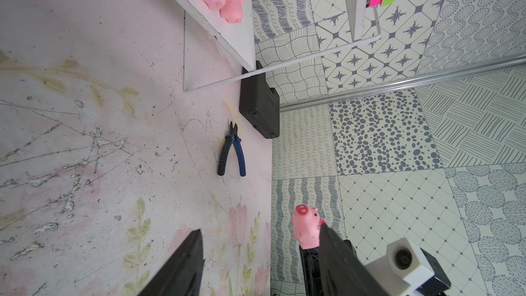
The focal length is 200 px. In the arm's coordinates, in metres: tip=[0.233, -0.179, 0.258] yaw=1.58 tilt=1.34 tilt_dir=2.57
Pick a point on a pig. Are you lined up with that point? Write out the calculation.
Pig: at (232, 12)
Spot straight below the gripper: (15, 240)
Error right in the image ≈ 0.032 m
Error up in the image ≈ 0.246 m
Image right, in the arm's axes = (cos(yaw), sin(yaw)) = (cos(1.58), sin(1.58)) = (-0.009, 1.000)
Image up, in the arm's axes = (-sin(yaw), cos(yaw)) = (-1.000, -0.009)
Move = error right × image right + error up × image up = 0.032 × (-0.009, 1.000) + 0.246 × (-1.000, -0.009) = (-0.246, 0.030) m
Target = tip + move = (0.233, -0.179) + (-0.246, 0.030) = (-0.013, -0.149) m
Length of the move = √((-0.246)² + 0.030²) = 0.248 m
Lined up (within 0.02 m)? 0.248 ≥ 0.02, so no
